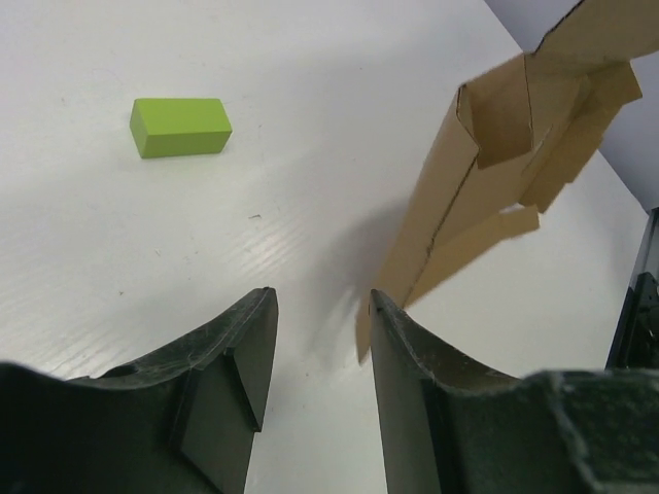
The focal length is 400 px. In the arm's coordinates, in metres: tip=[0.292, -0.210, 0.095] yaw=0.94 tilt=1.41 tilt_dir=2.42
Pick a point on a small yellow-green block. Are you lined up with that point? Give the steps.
Small yellow-green block: at (168, 126)
Spot straight below the gripper: (241, 349)
Offset right in the picture ≈ -0.065 m
Offset up in the picture ≈ 0.110 m
Picture right, in the arm's axes = (cos(yaw), sin(yaw)) = (cos(0.94), sin(0.94)) = (0.590, 0.808)
Picture up, in the arm's axes = (-sin(yaw), cos(yaw)) = (-0.808, 0.590)
Move = offset right · picture right + offset up · picture up = -0.065 · (0.590, 0.808) + 0.110 · (-0.808, 0.590) = (-0.127, 0.012) m
Target = tip + move = (0.292, -0.210) + (-0.127, 0.012) = (0.165, -0.198) m
Length of the move = √((-0.127)² + 0.012²) = 0.128 m
Lined up (within 0.02 m)? 0.128 ≥ 0.02, so no
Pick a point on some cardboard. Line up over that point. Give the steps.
Cardboard: at (522, 128)
Spot straight below the gripper: (241, 349)
Offset right in the picture ≈ 0.061 m
Offset up in the picture ≈ 0.067 m
Picture right, in the arm's axes = (cos(yaw), sin(yaw)) = (cos(0.94), sin(0.94)) = (0.590, 0.808)
Picture up, in the arm's axes = (-sin(yaw), cos(yaw)) = (-0.808, 0.590)
Move = offset right · picture right + offset up · picture up = 0.061 · (0.590, 0.808) + 0.067 · (-0.808, 0.590) = (-0.018, 0.089) m
Target = tip + move = (0.292, -0.210) + (-0.018, 0.089) = (0.274, -0.121) m
Length of the move = √((-0.018)² + 0.089²) = 0.091 m
Lined up already (within 0.02 m)? 0.091 ≥ 0.02, so no
